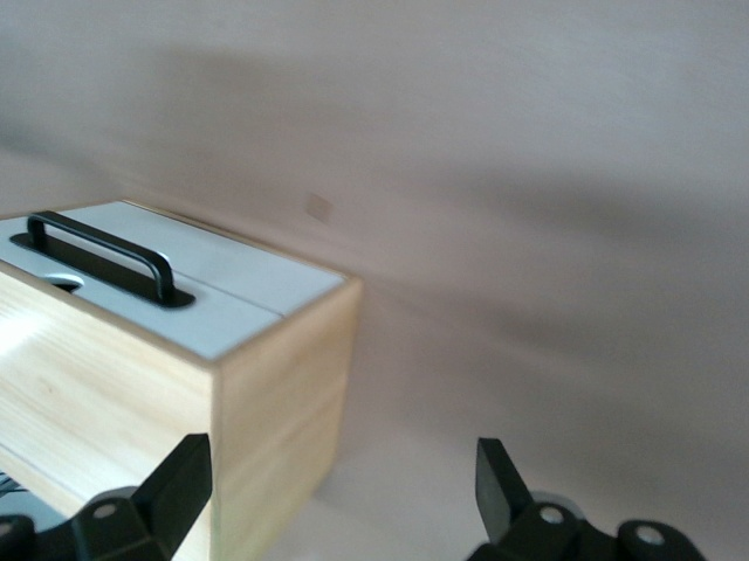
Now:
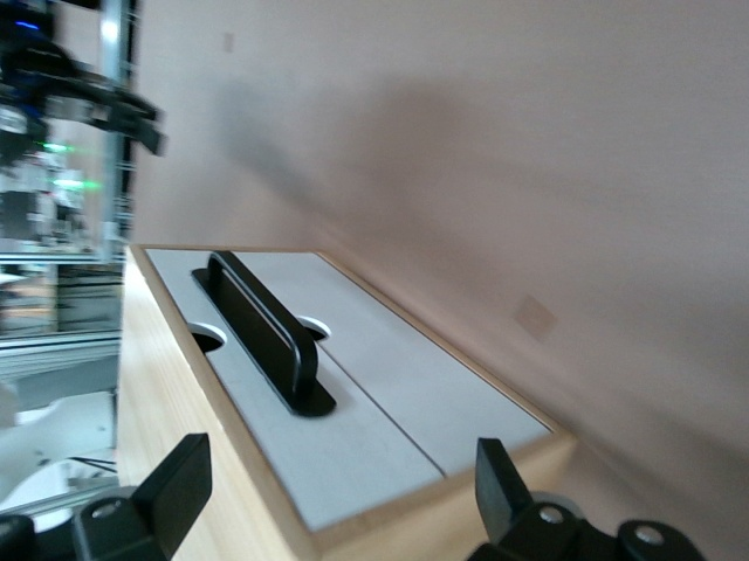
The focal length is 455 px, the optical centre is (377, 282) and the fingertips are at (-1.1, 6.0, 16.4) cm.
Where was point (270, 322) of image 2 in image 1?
[123, 255]
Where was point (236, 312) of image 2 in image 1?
[78, 260]
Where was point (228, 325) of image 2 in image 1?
[77, 270]
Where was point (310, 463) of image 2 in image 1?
[193, 331]
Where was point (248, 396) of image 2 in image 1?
[126, 309]
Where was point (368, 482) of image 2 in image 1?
[235, 331]
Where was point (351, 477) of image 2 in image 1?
[224, 331]
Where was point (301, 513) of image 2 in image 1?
[199, 354]
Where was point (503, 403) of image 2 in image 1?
[311, 271]
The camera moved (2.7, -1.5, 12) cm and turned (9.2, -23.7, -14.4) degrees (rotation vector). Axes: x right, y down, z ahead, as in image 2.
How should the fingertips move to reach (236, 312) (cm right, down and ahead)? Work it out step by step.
In image 1: (78, 260)
Lens distortion: small
Without the rotation = (78, 260) rotated by (-9.2, 23.7, 14.4) degrees = (303, 290)
Parallax in x = 303 − 236 = 67 px
Pixels from centre = 303 − 377 = -74 px
Depth = (focal length × move right − pixels from centre × move ahead) / parallax = (455 × 2.7 − (-74) × 12) / 67 = (1228.5 − (-888)) / 67 = 2116.5 / 67 = 31.6 cm
Right of the camera = (x − centre x) × depth / focal length = (236 − 377) × 31.6 / 455 = -9.8 cm
Down from the camera = (y − centre y) × depth / focal length = (312 − 282) × 31.6 / 455 = 2.1 cm
Offset = (right, down, depth) − fingertips = (-9.8, 2.1, 31.6) − (-1.1, 6.0, 16.4) = (-8.7, -3.9, 15.2) cm
Between the fingers? no
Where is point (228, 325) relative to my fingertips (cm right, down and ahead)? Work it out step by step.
In image 1: (77, 270)
Lens distortion: small
Without the rotation = (77, 270) rotated by (-9.2, 23.7, 14.4) degrees = (300, 298)
Parallax in x = 300 − 228 = 72 px
Pixels from centre = 300 − 377 = -77 px
Depth = (focal length × move right − pixels from centre × move ahead) / parallax = (455 × 2.7 − (-77) × 12) / 72 = (1228.5 − (-924)) / 72 = 2152.5 / 72 = 29.9 cm
Right of the camera = (x − centre x) × depth / focal length = (228 − 377) × 29.9 / 455 = -9.8 cm
Down from the camera = (y − centre y) × depth / focal length = (325 − 282) × 29.9 / 455 = 2.8 cm
Offset = (right, down, depth) − fingertips = (-9.8, 2.8, 29.9) − (-1.1, 6.0, 16.4) = (-8.7, -3.2, 13.5) cm
Between the fingers? no
